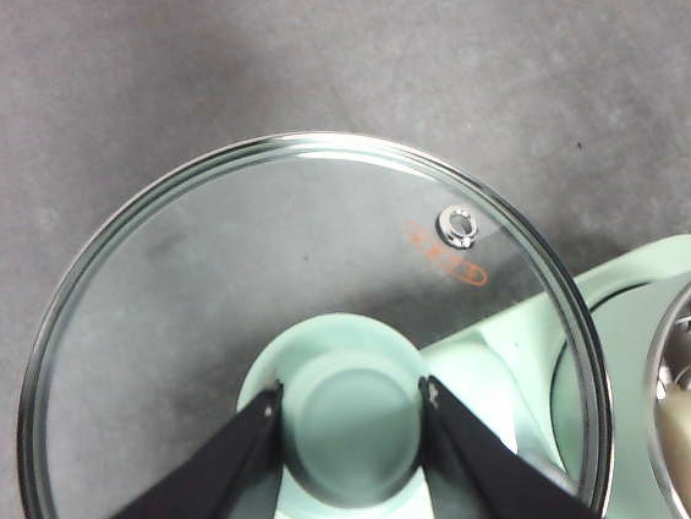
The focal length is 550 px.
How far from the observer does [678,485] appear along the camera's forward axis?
10.06 inches

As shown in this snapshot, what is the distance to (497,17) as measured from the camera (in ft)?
1.425

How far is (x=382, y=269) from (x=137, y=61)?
0.222m

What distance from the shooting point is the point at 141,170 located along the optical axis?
37.3cm

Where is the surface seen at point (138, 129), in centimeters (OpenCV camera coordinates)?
(-14.0, -8.8, 37.9)

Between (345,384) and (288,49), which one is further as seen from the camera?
(288,49)

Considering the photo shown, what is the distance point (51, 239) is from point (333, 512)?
1.039ft

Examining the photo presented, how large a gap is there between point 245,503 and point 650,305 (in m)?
0.246

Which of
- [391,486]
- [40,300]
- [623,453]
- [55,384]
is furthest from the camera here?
[40,300]

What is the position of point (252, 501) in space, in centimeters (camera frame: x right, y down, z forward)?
(-1.5, 4.0, 9.2)

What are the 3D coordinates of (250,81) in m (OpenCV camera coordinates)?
(-0.068, -0.126, 0.397)

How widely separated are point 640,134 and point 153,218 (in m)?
0.400

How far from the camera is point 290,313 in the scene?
36.9 cm

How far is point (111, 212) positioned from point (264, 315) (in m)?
0.120

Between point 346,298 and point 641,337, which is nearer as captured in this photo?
point 641,337

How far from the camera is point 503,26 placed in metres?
0.433

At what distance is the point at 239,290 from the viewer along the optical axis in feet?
1.206

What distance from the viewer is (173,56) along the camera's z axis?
0.394 meters

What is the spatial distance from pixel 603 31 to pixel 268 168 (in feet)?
1.291

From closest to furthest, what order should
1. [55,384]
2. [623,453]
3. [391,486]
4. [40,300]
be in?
[391,486], [55,384], [623,453], [40,300]

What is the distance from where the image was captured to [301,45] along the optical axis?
0.409m

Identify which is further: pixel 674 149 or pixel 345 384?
pixel 674 149

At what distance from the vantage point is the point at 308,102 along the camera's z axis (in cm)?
40.0
